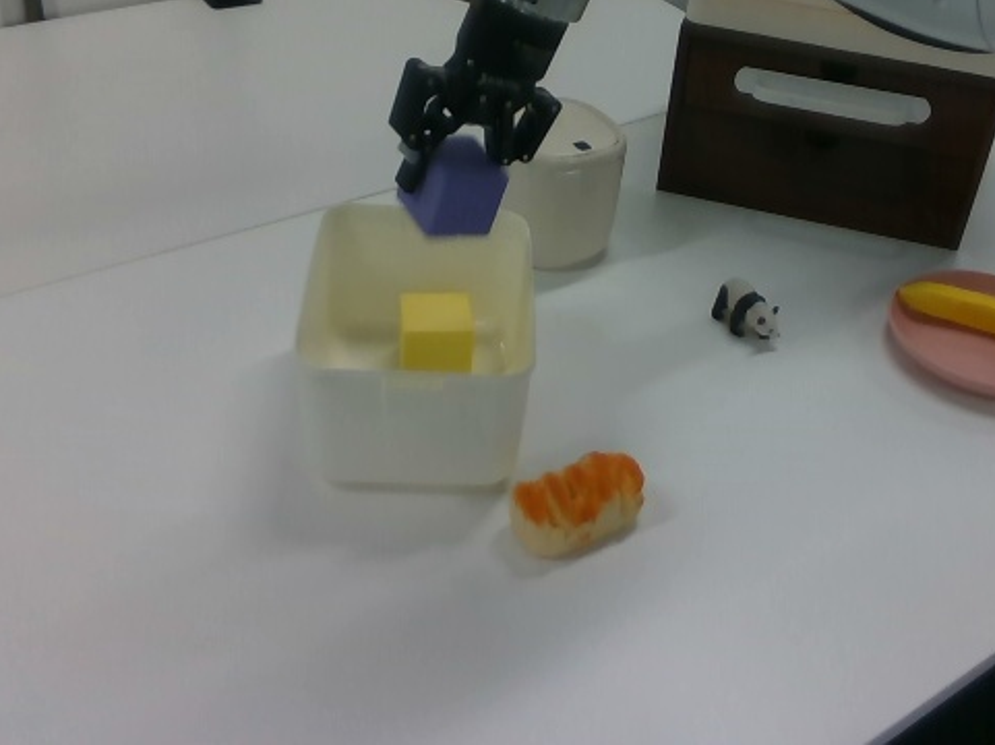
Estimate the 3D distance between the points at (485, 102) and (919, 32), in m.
0.365
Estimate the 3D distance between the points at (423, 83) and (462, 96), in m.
0.038
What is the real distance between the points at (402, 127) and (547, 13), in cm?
13.9
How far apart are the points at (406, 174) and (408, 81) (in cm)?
7.8
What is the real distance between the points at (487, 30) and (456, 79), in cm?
4.6
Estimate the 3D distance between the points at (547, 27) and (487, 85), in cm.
6.8
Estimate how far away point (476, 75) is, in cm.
96.0
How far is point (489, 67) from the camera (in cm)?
94.2
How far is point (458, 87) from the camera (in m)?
0.958
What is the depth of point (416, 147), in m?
0.976
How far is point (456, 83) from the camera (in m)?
0.955
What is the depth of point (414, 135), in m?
0.961
